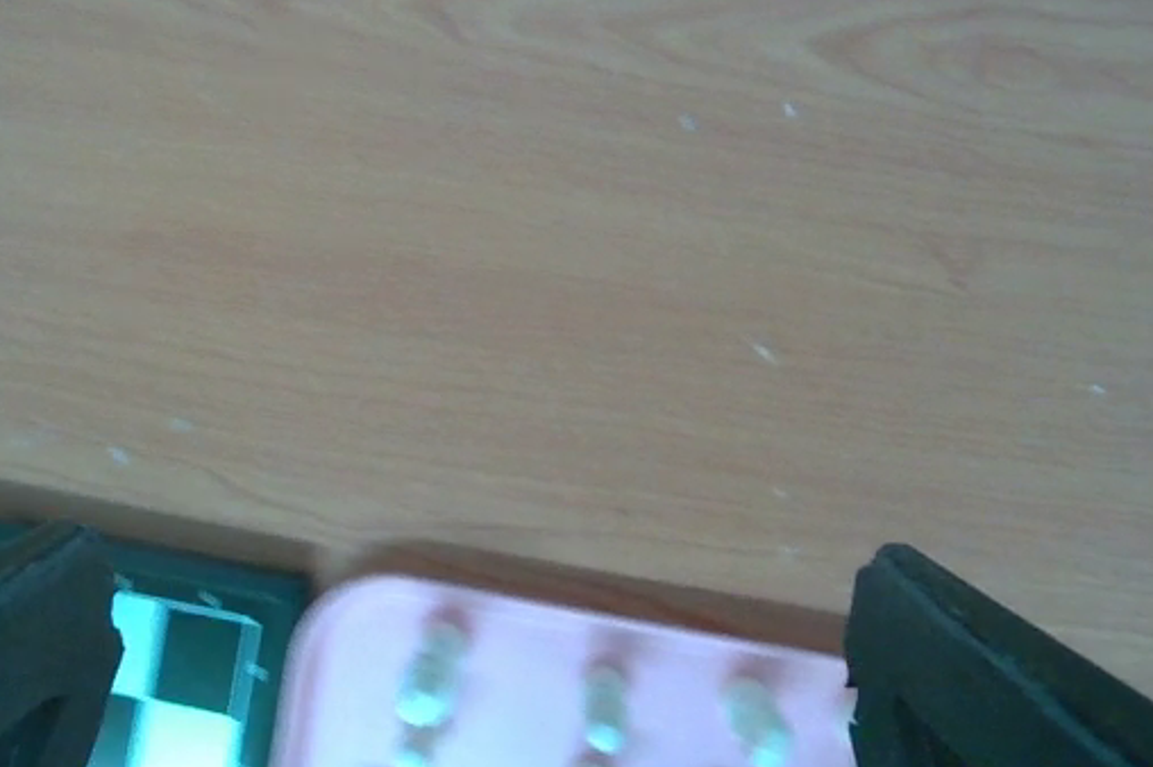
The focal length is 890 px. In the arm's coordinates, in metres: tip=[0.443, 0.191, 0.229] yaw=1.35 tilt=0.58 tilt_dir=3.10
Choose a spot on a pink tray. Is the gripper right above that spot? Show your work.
Pink tray: pixel (509, 756)
Spot straight below the gripper: (560, 445)
Offset right in the image ≈ -0.017 m
Offset up in the image ≈ -0.103 m
Image right, in the arm's axes = (cos(yaw), sin(yaw)) = (cos(1.35), sin(1.35)) = (0.219, 0.976)
Image up, in the arm's axes = (-sin(yaw), cos(yaw)) = (-0.976, 0.219)
Move = offset right · image right + offset up · image up = -0.017 · (0.219, 0.976) + (-0.103) · (-0.976, 0.219) = (0.097, -0.039) m
Goal = tip + move = (0.443, 0.191) + (0.097, -0.039) = (0.540, 0.152) m
Distance to move = √(0.097² + (-0.039)²) = 0.105 m
Lined up (within 0.02 m)? 0.105 ≥ 0.02, so no
